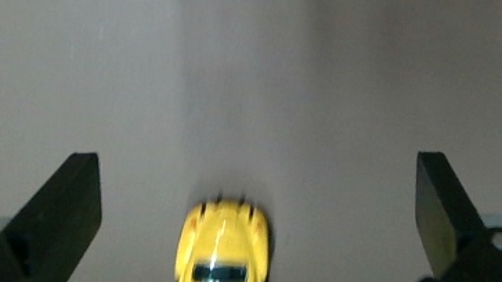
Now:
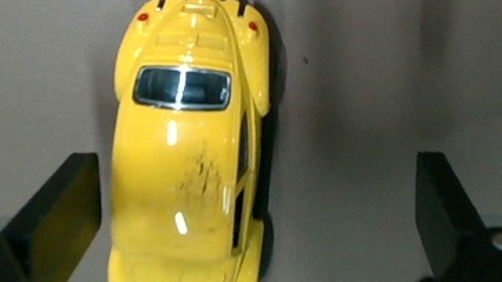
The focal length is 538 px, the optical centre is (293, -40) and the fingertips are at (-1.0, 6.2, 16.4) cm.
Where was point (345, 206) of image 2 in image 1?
out of view
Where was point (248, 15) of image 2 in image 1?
[255, 217]
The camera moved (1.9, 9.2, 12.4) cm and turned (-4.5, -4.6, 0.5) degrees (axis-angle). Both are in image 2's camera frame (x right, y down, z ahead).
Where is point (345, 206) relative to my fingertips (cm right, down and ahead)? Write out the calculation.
Same point in image 1: out of view, so can't triangulate
Estimated depth ≈ 16.8 cm
Right of the camera = (x - centre x) · depth / focal length = (345 - 293) · 16.8 / 538 = 1.6 cm
Down from the camera = (y - centre y) · depth / focal length = (206 - (-40)) · 16.8 / 538 = 7.7 cm
From the fingertips = (right, down, depth) - fingertips = (1.6, 7.7, 16.8) - (-1.0, 6.2, 16.4) = (2.6, 1.5, 0.4) cm
If I closed now, would that point be between the fingertips? maybe
